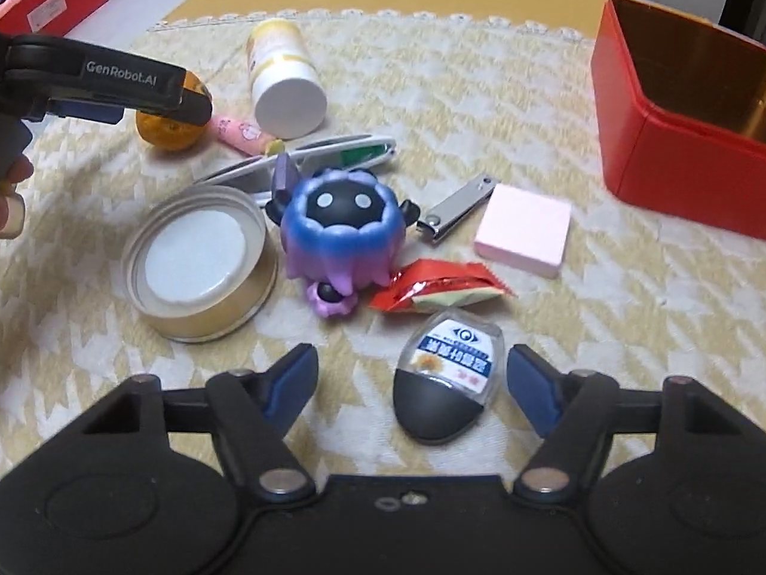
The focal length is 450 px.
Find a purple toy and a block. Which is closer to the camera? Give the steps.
Purple toy: at (343, 222), depth ≈ 16.9 cm
Block: at (523, 231), depth ≈ 20.9 cm
Depths: 16.9 < 20.9
Answer: purple toy
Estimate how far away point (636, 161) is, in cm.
21.3
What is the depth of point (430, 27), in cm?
36.6
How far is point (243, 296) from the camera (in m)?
0.18
